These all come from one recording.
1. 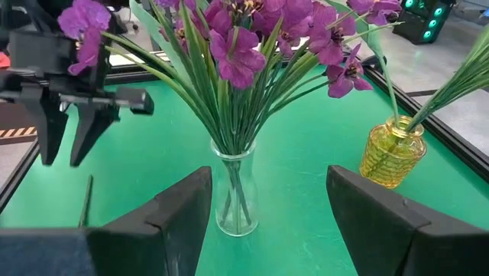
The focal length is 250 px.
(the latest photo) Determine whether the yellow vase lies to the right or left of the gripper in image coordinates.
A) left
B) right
B
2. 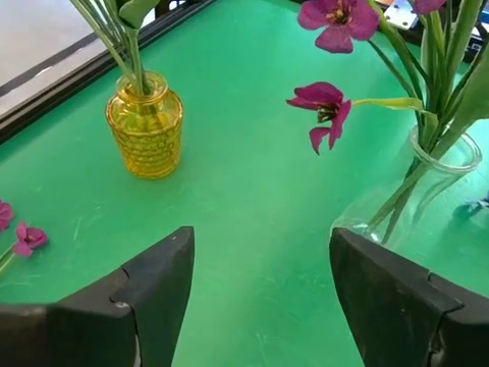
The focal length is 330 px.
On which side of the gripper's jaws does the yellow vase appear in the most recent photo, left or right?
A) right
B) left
B
